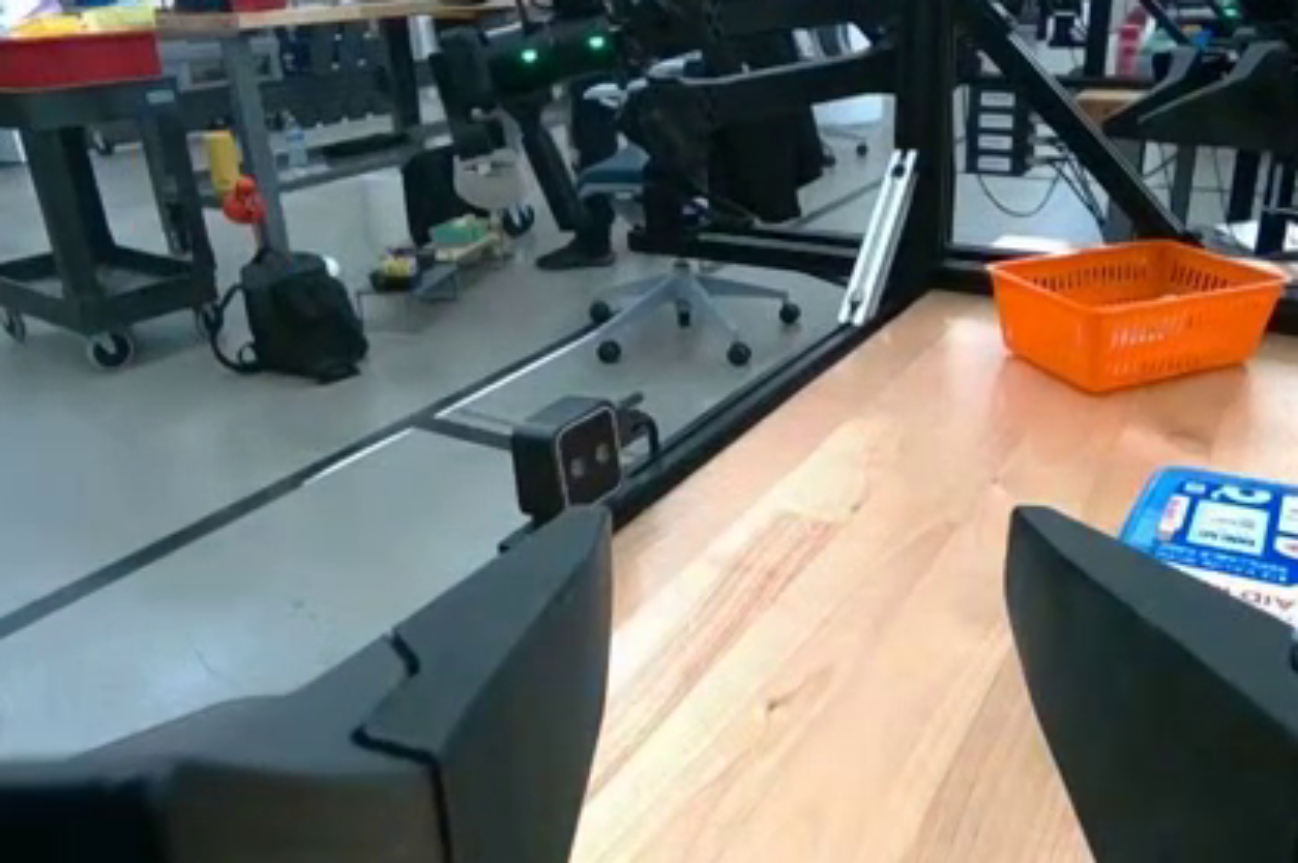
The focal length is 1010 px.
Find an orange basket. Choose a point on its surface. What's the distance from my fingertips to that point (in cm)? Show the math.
Where the fingertips would meet: at (826, 555), depth ~ 10.9 cm
Orange basket: at (1138, 311), depth ~ 57.8 cm
Ahead = object depth - fingertip depth = 57.8 - 10.9 = 46.9 cm
Right of the fingertips ~ 22.5 cm
Down from the fingertips ~ -6.0 cm
Distance = sqrt(ahead**2 + right**2 + down**2) = sqrt(46.9**2 + 22.5**2 + (-6.0)**2) = 52.4 cm
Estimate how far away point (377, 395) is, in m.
2.754
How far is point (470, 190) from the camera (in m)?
4.005
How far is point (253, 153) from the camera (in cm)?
311.6
